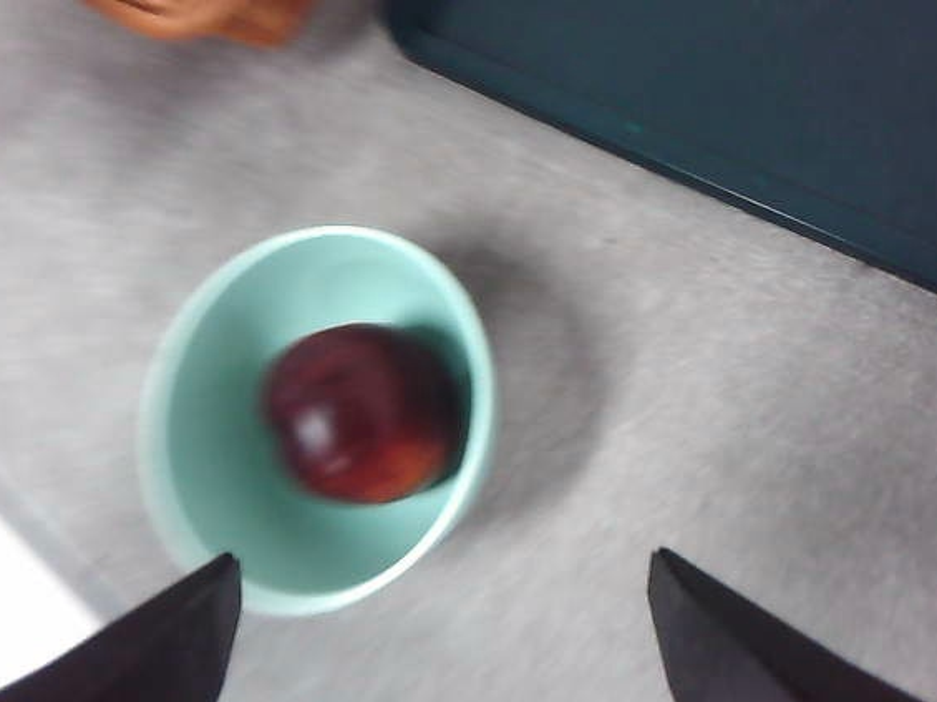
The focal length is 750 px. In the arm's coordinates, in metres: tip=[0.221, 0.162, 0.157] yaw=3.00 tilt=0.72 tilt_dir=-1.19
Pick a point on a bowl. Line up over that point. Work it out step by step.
Bowl: pixel (208, 498)
Spot straight below the gripper: (611, 579)
Offset right in the image ≈ -0.133 m
Offset up in the image ≈ 0.026 m
Image right, in the arm's axes = (cos(yaw), sin(yaw)) = (cos(3.00), sin(3.00)) = (-0.990, 0.141)
Image up, in the arm's axes = (-sin(yaw), cos(yaw)) = (-0.141, -0.990)
Move = offset right · image right + offset up · image up = -0.133 · (-0.990, 0.141) + 0.026 · (-0.141, -0.990) = (0.128, -0.044) m
Target = tip + move = (0.221, 0.162) + (0.128, -0.044) = (0.349, 0.118) m
Length of the move = √(0.128² + (-0.044)²) = 0.135 m
Lined up already (within 0.02 m)? 0.135 ≥ 0.02, so no
